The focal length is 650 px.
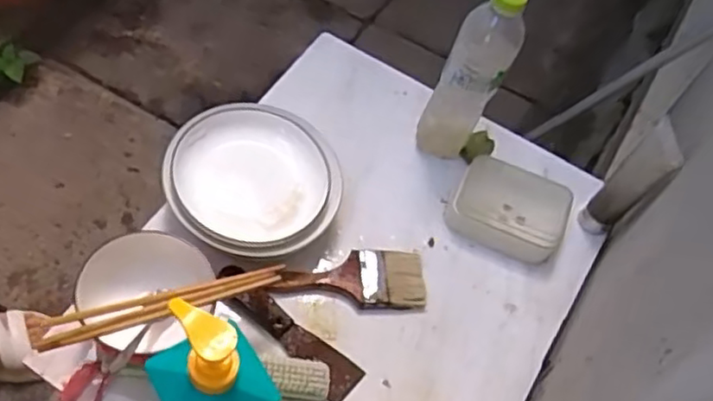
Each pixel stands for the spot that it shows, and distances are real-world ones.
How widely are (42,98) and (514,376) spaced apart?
105.7 cm

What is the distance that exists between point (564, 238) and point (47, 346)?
22.67 inches

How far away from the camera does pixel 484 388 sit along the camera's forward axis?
68.9 cm

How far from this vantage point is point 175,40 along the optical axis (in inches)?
56.72

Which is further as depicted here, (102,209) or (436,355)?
(102,209)

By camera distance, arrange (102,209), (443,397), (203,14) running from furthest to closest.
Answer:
(203,14) → (102,209) → (443,397)

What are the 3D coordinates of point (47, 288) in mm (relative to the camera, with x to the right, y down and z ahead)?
(-530, 149, 1048)

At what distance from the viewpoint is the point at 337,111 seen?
34.16 inches

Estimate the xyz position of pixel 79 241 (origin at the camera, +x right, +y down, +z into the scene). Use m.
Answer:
(-0.499, 0.073, 1.115)

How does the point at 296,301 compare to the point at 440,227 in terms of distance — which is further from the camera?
the point at 440,227

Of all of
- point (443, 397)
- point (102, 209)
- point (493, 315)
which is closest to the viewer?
point (443, 397)

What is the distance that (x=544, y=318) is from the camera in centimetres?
75.2

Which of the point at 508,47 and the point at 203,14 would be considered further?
the point at 203,14

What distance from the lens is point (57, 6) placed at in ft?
4.538

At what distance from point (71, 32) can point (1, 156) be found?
0.359m

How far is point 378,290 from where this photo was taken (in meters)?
0.720

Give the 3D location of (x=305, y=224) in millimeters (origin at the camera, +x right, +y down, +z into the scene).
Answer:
(-56, 27, 701)

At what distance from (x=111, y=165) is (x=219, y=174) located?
0.597 meters

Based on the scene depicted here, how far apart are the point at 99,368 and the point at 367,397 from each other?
0.276 m

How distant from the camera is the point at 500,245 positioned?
79.6 cm

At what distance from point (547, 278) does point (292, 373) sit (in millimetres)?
325

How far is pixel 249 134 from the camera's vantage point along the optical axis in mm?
754

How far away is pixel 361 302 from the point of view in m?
0.718
